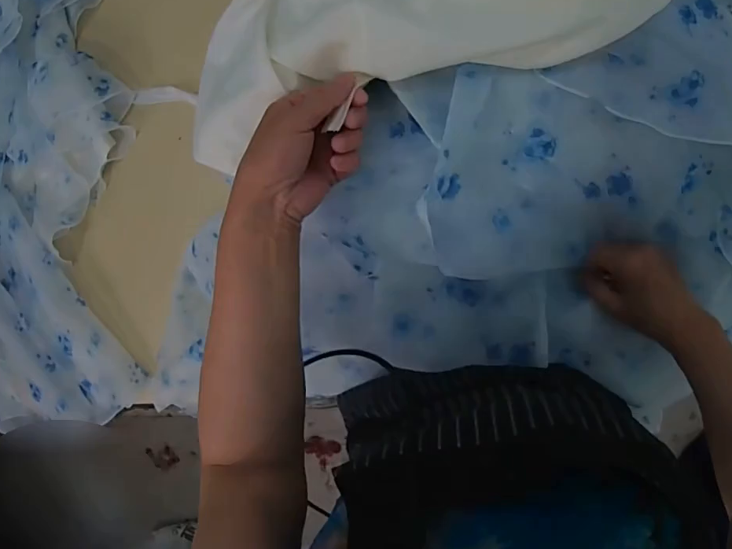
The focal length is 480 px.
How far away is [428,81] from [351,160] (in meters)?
0.097

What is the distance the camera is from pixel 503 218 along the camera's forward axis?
399 millimetres

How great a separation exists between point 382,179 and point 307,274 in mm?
148

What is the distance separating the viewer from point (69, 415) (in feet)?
2.070

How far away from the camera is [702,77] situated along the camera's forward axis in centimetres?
31.3

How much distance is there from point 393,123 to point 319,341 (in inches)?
9.14

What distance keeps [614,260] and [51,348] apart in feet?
2.416

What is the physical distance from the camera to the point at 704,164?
1.172 feet

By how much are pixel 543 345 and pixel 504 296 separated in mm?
61

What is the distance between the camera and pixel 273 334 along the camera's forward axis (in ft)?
1.165

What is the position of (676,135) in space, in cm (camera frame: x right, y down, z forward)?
(27.8, -12.1, 35.5)

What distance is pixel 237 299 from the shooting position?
0.344m

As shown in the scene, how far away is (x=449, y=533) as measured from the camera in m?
0.223

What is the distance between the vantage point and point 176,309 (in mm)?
575

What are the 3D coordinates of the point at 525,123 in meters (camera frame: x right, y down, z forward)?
(0.134, -0.126, 0.376)

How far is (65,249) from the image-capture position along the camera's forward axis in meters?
0.613

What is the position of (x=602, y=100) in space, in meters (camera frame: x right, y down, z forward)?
(0.207, -0.149, 0.365)
